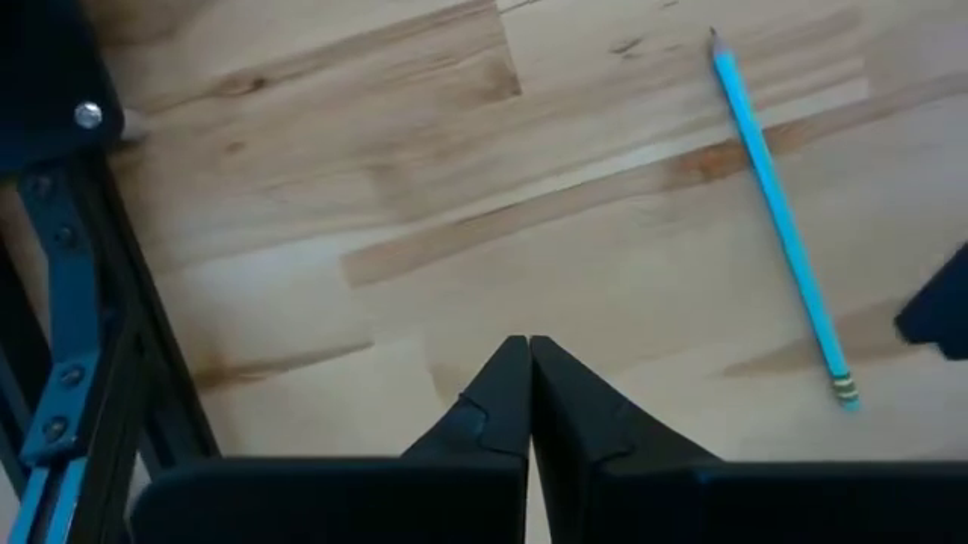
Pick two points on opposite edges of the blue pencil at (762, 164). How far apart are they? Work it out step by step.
Actual size ≈ 18.8 cm
Opposite edges: (713, 29), (852, 409)
Size in the image = √((852 - 713)² + (409 - 29)²) = 405 px
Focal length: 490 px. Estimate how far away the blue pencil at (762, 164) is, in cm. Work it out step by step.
Distance = focal length × actual size / size in the image = 490 × 18.8 / 405 = 22.7 cm
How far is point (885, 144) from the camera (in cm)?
21.6
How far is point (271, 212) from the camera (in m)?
0.210
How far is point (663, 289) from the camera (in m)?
0.221
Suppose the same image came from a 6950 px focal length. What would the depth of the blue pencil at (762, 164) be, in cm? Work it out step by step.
Distance = focal length × actual size / size in the image = 6950 × 18.8 / 405 = 322.6 cm
